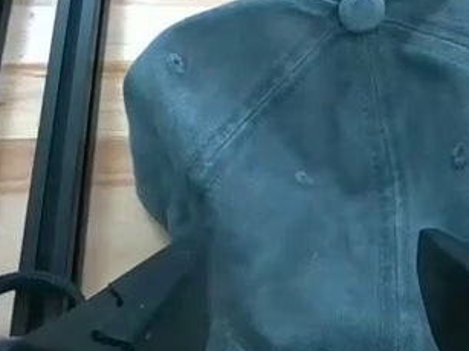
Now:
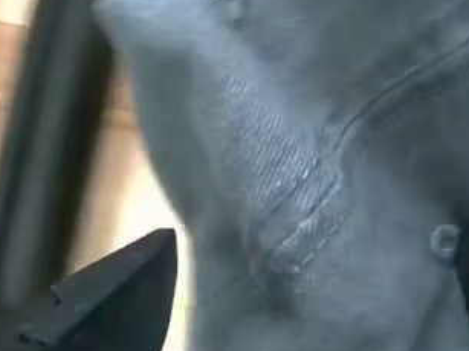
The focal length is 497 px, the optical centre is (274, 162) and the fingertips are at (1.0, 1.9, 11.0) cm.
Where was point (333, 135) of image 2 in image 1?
[231, 128]
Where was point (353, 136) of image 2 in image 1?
[244, 129]
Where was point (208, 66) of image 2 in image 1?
[166, 97]
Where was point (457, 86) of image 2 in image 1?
[294, 93]
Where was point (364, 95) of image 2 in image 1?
[248, 108]
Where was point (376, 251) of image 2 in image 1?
[252, 174]
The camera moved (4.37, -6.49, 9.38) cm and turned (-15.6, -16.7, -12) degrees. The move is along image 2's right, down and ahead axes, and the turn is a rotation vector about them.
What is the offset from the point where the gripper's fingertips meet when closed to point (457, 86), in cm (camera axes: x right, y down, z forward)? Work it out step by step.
In image 1: (294, 93)
Lens distortion: small
Without the rotation = (294, 93) rotated by (15.6, 16.7, 12) degrees = (485, -40)
Disparity in y = -40 - 86 = -126 px
Pixels from centre = -40 - 162 = -202 px
Depth = (focal length * move down - pixels from centre * move ahead) / disparity = (497 * (-6.49) - (-202) * 9.38) / (-126) = (-3225.53 - (-1894.76)) / (-126) = -1330.77 / (-126) = 10.6 cm
Right of the camera = (x - centre x) * depth / focal length = (457 - 274) * 10.6 / 497 = 3.9 cm
Down from the camera = (y - centre y) * depth / focal length = (86 - 162) * 10.6 / 497 = -1.6 cm
Offset = (right, down, depth) - fingertips = (3.9, -1.6, 10.6) - (1.0, 1.9, 11.0) = (2.9, -3.5, -0.4) cm
Between the fingers? no
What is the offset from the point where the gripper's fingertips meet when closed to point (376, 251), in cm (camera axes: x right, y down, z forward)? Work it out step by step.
In image 1: (252, 174)
Lens distortion: small
Without the rotation = (252, 174) rotated by (15.6, 16.7, 12) degrees = (414, 45)
Disparity in y = 45 - 251 = -206 px
Pixels from centre = 45 - 162 = -117 px
Depth = (focal length * move down - pixels from centre * move ahead) / disparity = (497 * (-6.49) - (-117) * 9.38) / (-206) = (-3225.53 - (-1097.46)) / (-206) = -2128.07 / (-206) = 10.3 cm
Right of the camera = (x - centre x) * depth / focal length = (376 - 274) * 10.3 / 497 = 2.1 cm
Down from the camera = (y - centre y) * depth / focal length = (251 - 162) * 10.3 / 497 = 1.8 cm
Offset = (right, down, depth) - fingertips = (2.1, 1.8, 10.3) - (1.0, 1.9, 11.0) = (1.1, -0.1, -0.7) cm
Between the fingers? yes
